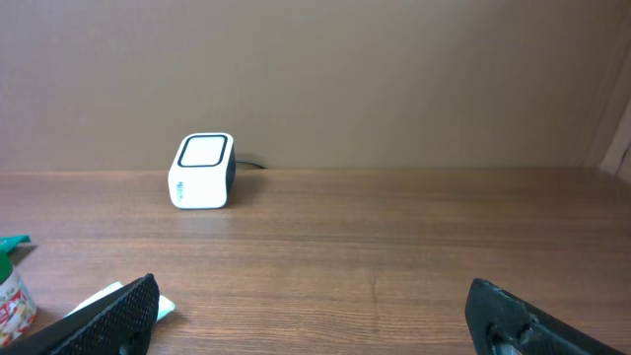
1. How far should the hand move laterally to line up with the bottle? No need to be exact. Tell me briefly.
From here, 10 inches left.
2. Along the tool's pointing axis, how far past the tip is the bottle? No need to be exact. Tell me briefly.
Around 5 inches forward.
